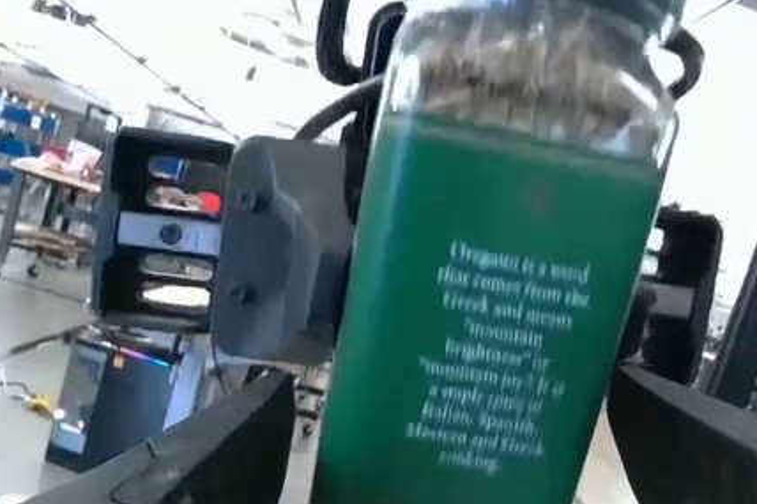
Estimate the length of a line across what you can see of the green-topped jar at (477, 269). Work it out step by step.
Physical size ≈ 4.3 cm
Opposite edges: (356, 244), (628, 302)
Size in the image = √((628 − 356)² + (302 − 244)²) = 278 px
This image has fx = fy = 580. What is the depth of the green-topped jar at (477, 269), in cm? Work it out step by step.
Depth = focal length × physical size ÷ size in the image = 580 × 4.3 ÷ 278 = 9.0 cm
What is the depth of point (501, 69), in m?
0.08
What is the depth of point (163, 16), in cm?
469.3
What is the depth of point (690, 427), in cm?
8.0
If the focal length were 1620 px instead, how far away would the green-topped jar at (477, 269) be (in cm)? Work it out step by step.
Depth = focal length × physical size ÷ size in the image = 1620 × 4.3 ÷ 278 = 25.1 cm
